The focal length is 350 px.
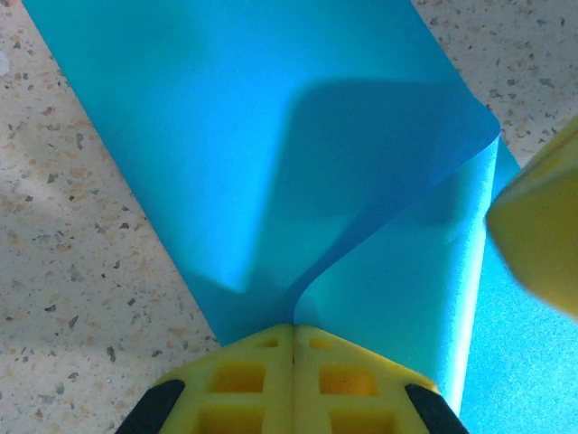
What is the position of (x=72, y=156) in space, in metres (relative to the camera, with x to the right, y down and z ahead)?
(-0.064, -0.018, 0.103)

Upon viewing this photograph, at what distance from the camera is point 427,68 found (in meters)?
0.101

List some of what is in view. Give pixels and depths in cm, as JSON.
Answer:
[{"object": "sheet", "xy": [271, 136], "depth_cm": 10.0}]

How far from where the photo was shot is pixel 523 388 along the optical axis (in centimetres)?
9.2

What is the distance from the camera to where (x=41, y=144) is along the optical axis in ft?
0.341

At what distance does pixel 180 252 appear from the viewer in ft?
0.322

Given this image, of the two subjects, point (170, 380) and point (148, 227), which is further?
point (148, 227)

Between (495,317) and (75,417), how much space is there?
0.386ft

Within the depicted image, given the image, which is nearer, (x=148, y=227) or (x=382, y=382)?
(x=382, y=382)

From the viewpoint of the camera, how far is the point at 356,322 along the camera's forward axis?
0.091 meters

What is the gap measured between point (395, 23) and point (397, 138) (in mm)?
34

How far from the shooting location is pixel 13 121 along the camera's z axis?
10.5 centimetres

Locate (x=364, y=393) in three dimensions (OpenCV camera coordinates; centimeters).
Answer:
(1.5, 3.6, 7.1)

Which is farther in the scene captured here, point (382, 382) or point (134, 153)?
point (134, 153)

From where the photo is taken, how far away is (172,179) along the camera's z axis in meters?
0.100

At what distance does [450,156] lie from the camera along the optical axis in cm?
9.9

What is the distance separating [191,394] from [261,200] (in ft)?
0.174

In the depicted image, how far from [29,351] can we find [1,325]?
0.011m
